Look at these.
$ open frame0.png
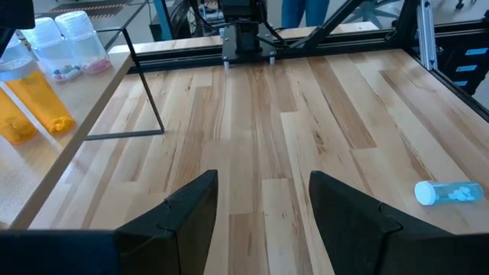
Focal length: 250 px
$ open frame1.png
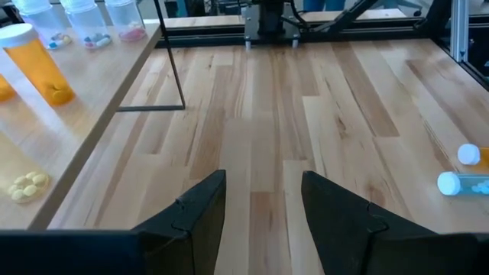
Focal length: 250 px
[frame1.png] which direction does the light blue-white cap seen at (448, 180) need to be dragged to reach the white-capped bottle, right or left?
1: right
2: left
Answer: 2
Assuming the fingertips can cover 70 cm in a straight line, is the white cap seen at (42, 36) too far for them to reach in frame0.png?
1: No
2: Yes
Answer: 1
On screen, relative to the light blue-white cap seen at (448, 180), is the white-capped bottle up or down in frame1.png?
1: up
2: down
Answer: 1
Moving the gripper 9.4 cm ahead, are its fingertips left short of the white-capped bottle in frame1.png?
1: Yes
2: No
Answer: 1
